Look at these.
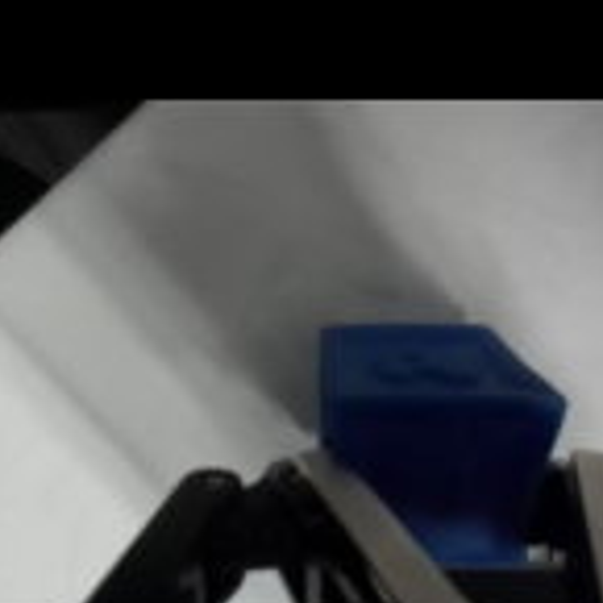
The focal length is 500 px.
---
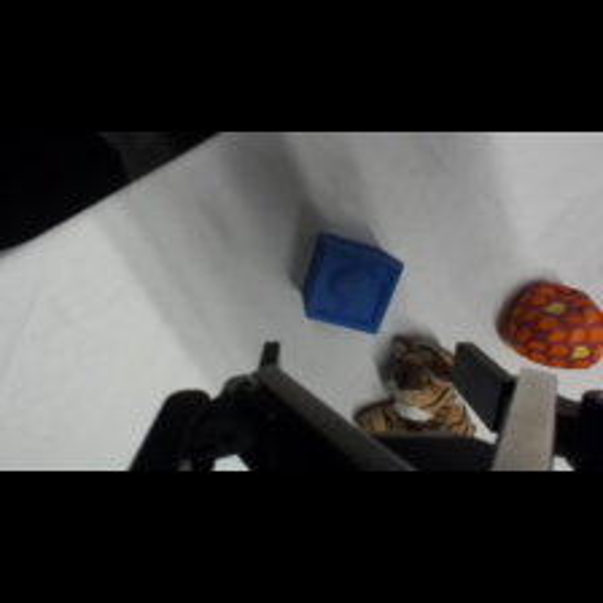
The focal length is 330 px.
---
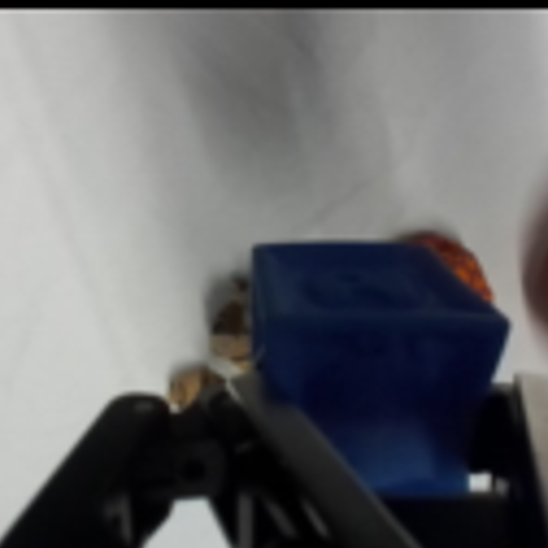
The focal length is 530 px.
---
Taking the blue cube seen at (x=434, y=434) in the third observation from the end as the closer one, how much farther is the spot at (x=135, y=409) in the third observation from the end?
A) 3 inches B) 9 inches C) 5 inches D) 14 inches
A
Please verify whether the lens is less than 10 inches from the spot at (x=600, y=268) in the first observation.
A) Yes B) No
A
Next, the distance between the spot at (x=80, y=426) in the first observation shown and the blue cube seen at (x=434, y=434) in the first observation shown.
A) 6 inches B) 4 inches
A
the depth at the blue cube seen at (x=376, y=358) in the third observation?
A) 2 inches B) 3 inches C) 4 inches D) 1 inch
C
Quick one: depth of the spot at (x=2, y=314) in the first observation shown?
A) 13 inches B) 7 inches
B
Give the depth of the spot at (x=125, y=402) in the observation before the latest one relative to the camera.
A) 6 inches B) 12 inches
B
